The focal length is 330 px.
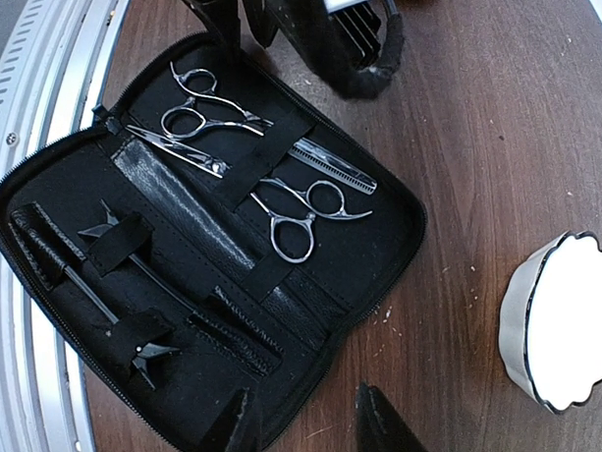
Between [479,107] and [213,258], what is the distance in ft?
0.81

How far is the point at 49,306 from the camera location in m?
0.14

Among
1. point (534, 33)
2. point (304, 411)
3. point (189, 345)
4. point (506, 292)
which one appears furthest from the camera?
point (534, 33)

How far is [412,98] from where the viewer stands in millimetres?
238

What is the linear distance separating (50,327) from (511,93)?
428 millimetres

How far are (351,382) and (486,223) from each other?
154 millimetres

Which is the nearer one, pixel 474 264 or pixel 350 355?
pixel 350 355

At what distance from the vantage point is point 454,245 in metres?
0.22

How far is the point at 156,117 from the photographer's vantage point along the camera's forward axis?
0.20m

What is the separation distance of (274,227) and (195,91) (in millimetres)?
108

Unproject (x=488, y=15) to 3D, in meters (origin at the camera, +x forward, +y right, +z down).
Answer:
(0.277, 0.208, -0.234)

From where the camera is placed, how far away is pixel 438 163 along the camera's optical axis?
0.759ft

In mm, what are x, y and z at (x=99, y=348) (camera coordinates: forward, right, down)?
(143, -104, 63)

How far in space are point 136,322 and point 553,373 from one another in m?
0.27

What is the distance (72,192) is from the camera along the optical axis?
0.564ft

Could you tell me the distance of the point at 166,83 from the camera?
0.672 ft

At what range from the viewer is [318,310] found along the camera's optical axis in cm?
19.5

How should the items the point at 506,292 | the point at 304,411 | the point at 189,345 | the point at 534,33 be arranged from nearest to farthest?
the point at 189,345, the point at 304,411, the point at 506,292, the point at 534,33

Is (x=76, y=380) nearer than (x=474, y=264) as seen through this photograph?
Yes

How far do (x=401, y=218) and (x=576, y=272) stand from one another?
0.485ft

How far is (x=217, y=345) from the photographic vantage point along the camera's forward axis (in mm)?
169

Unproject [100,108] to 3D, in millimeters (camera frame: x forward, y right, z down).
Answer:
(203, -146, -85)
